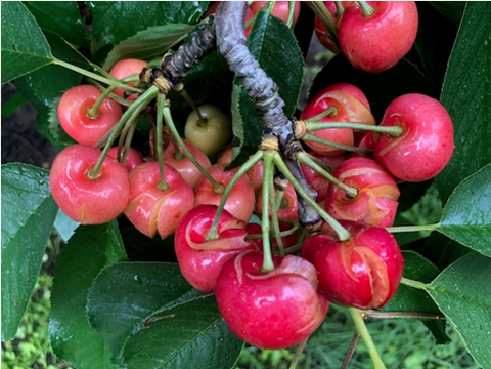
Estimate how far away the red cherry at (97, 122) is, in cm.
21.0
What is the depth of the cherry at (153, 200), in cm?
19.7
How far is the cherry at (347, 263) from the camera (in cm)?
16.1
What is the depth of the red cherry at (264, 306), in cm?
15.6
